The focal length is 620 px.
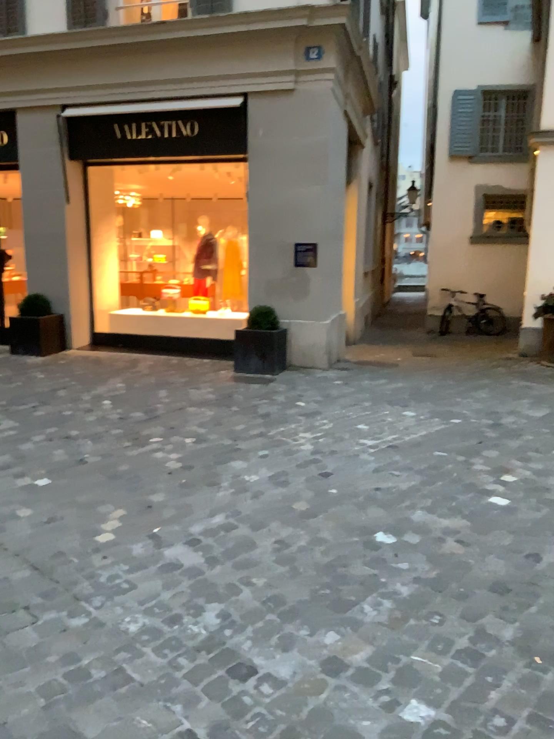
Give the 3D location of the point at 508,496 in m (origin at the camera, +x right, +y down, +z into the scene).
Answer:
(1.28, 0.75, 3.40)

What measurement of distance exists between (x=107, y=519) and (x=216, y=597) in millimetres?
936

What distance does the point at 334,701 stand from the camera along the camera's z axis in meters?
1.87

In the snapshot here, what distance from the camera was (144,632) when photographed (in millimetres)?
2195

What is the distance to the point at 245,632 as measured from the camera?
2.19 meters

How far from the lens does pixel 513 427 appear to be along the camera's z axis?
486 cm

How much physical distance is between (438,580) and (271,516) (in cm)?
94

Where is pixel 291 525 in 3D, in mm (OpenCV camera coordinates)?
(77, 812, 3053)

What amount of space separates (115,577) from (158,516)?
59 centimetres

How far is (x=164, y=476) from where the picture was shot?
371 centimetres

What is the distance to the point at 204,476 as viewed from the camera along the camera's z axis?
371 cm

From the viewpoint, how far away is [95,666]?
2014mm

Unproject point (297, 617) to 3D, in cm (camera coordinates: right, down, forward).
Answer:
(8, 95, 228)

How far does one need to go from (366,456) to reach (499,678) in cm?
217

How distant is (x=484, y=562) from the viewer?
8.78ft

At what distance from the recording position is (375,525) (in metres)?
3.05

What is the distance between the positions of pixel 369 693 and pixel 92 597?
114 centimetres
